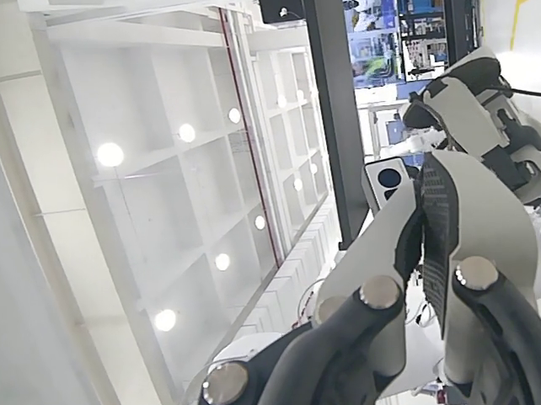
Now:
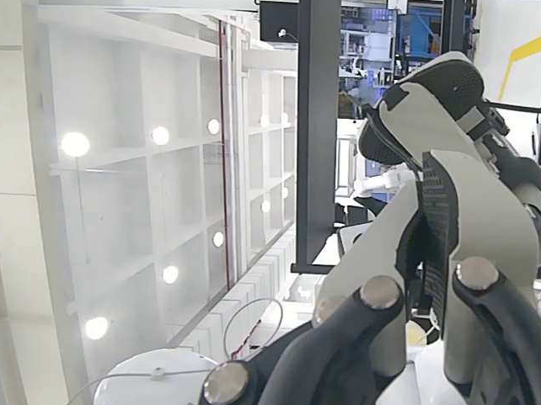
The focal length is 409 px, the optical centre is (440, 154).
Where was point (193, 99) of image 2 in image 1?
[210, 91]
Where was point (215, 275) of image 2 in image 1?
[263, 256]
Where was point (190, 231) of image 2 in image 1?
[232, 218]
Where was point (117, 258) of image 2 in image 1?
[172, 250]
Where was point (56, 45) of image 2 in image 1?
[71, 62]
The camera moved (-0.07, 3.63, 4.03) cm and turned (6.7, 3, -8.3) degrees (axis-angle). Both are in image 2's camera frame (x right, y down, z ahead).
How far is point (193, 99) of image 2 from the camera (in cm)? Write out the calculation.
Same point in image 1: (210, 91)
Lens distortion: small
Without the rotation = (210, 91) rotated by (-6.7, -3, 8.3) degrees = (193, 104)
Parallax in y = 104 - 99 = 5 px, too small to triangulate
Depth: about 427.7 cm
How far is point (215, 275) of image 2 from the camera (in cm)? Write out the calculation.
Same point in image 1: (263, 256)
Lens distortion: small
Without the rotation = (263, 256) rotated by (-6.7, -3, 8.3) degrees = (213, 281)
Parallax in y = 281 - 275 = 6 px, too small to triangulate
Depth: about 468.6 cm
